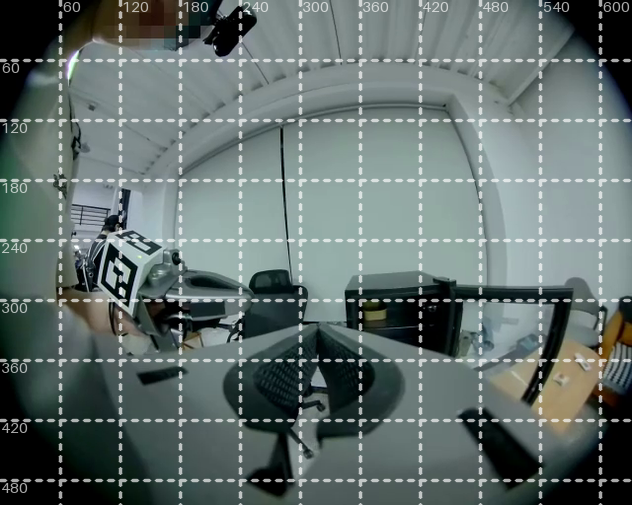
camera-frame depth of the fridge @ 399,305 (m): 0.70
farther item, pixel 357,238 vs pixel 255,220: pixel 255,220
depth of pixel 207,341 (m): 1.31
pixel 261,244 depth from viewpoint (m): 1.34
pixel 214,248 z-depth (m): 1.48
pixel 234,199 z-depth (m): 1.41
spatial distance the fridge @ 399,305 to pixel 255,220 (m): 1.36
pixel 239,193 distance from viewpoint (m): 1.39
